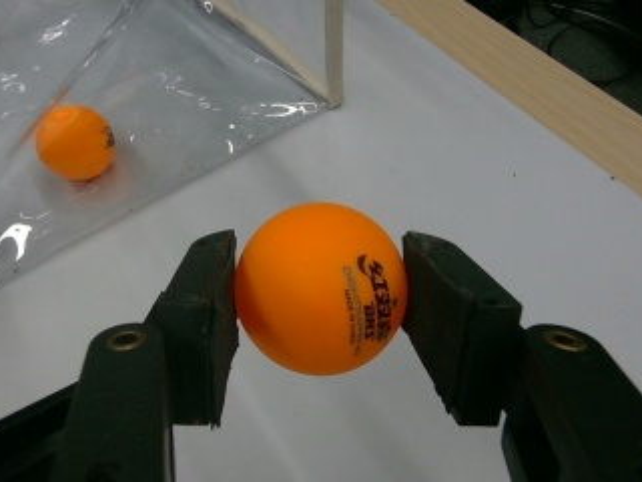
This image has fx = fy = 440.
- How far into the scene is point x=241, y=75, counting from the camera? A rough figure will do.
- around 30 centimetres
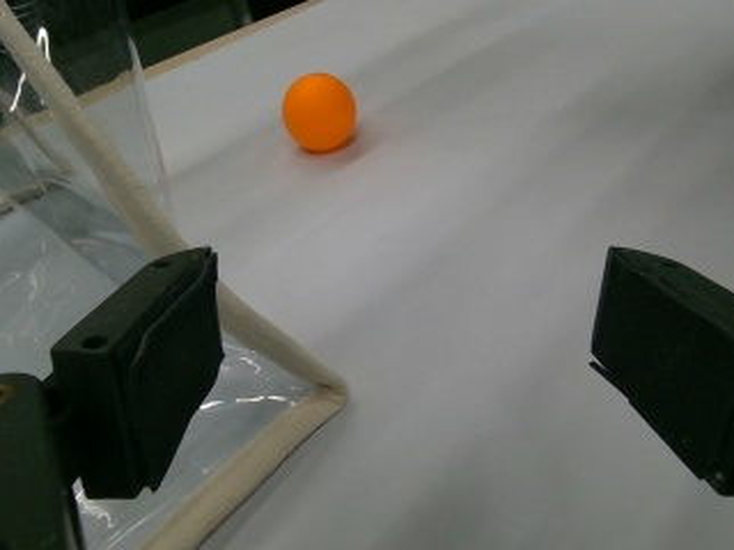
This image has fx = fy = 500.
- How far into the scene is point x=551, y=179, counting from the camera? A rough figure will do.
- around 23 centimetres
